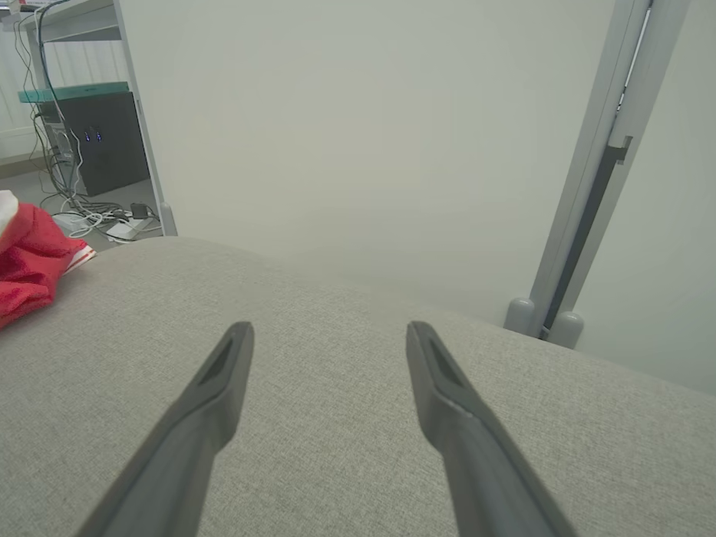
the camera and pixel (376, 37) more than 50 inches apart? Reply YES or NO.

NO

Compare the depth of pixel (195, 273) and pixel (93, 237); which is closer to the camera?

pixel (195, 273)

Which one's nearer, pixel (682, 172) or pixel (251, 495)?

pixel (251, 495)

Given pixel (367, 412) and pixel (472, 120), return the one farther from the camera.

pixel (472, 120)

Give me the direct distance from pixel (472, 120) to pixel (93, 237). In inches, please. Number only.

58.2

